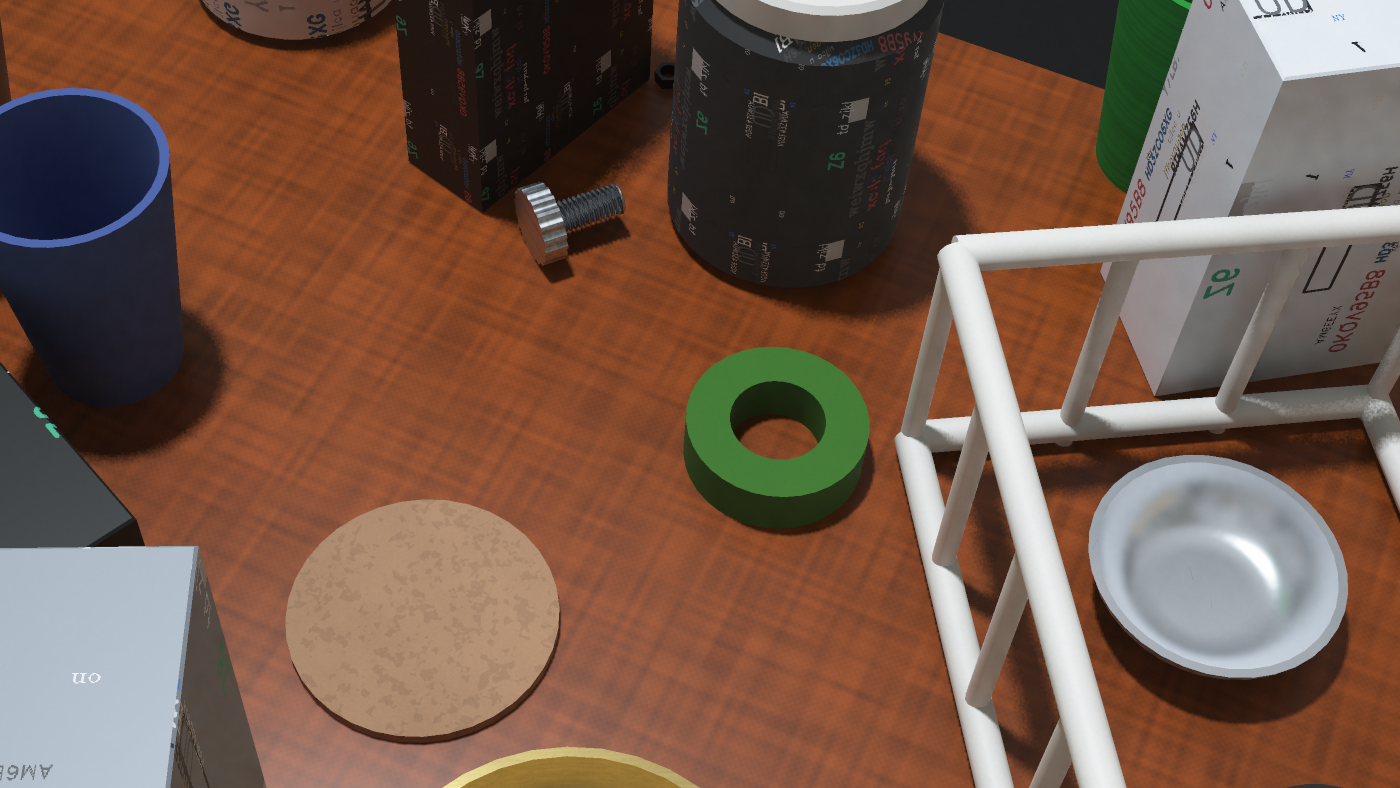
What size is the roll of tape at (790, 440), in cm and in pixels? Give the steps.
Physical span ≈ 6.0 cm
Edge pixels: (686, 419), (864, 455)
Span in pixels = √((864 - 686)² + (455 - 419)²) = 182 px
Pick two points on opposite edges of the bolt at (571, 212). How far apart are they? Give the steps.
Physical span ≈ 3.8 cm
Edge pixels: (521, 229), (622, 196)
Span in pixels = √((622 - 521)² + (229 - 196)²) = 106 px
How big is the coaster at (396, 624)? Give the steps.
Physical span ≈ 8.5 cm
Edge pixels: (286, 638), (558, 604)
Span in pixels = √((558 - 286)² + (638 - 604)²) = 274 px
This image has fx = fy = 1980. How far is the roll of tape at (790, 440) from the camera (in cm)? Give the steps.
Distance from the camera = focal length × physical span / span in pixels = 1980 × 6.0 / 182 = 65.3 cm
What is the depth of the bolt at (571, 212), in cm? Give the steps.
Distance from the camera = focal length × physical span / span in pixels = 1980 × 3.8 / 106 = 71.0 cm
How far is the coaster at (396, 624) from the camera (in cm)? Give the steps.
Distance from the camera = focal length × physical span / span in pixels = 1980 × 8.5 / 274 = 61.4 cm
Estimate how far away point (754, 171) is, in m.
0.662
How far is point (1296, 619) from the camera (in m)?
0.633
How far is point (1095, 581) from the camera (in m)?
0.623
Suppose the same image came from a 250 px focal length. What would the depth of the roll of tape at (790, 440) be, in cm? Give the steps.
Distance from the camera = focal length × physical span / span in pixels = 250 × 6.0 / 182 = 8.2 cm
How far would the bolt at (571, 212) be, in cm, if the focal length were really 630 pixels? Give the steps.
Distance from the camera = focal length × physical span / span in pixels = 630 × 3.8 / 106 = 22.6 cm
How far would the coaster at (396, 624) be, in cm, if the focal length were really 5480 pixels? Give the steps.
Distance from the camera = focal length × physical span / span in pixels = 5480 × 8.5 / 274 = 170.0 cm
